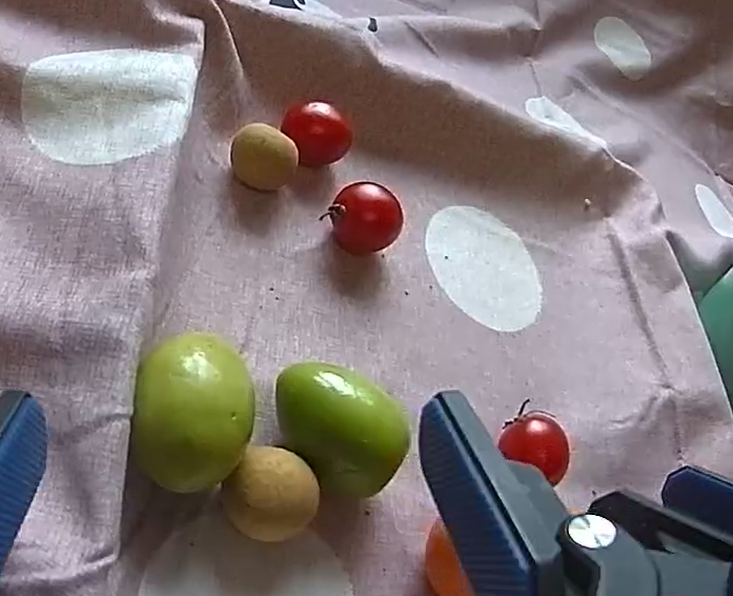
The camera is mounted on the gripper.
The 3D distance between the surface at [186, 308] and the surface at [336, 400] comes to 6.1 cm.
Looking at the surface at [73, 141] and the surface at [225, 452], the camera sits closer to the surface at [225, 452].
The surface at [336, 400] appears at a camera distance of 18.0 cm.
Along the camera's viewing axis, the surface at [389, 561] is 19.2 cm out.
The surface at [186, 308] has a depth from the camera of 20.5 cm.
